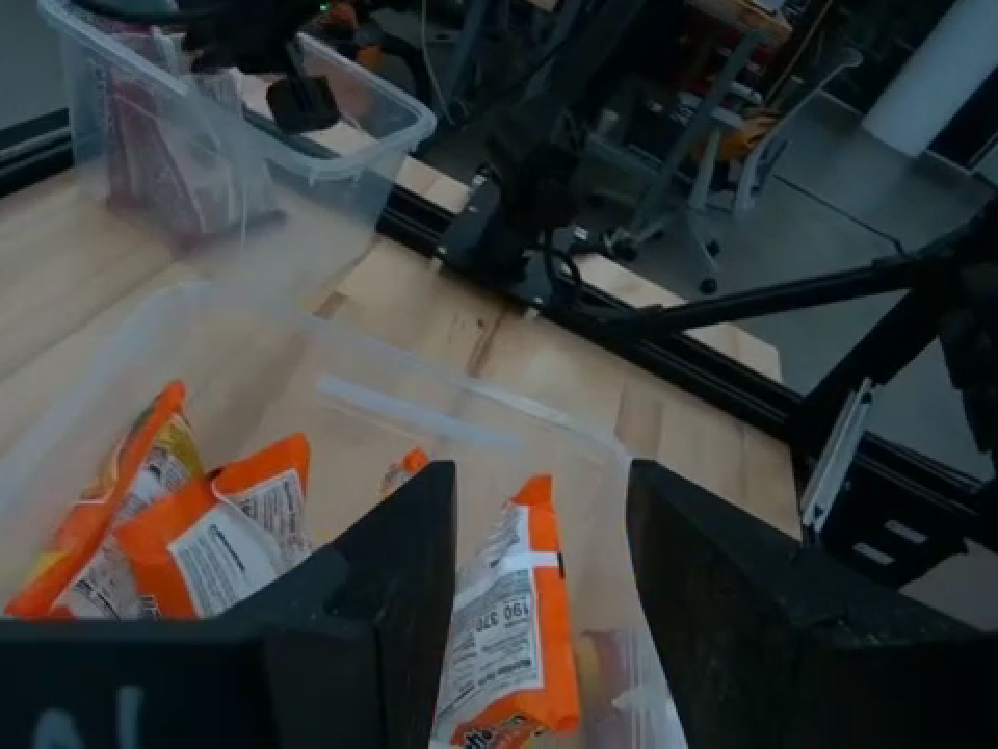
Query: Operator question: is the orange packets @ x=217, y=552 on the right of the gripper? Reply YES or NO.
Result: NO.
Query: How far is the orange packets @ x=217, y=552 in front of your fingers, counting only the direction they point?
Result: Approx. 5.6 inches.
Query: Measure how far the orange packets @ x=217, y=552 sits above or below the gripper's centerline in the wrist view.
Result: It's 4.2 inches down.
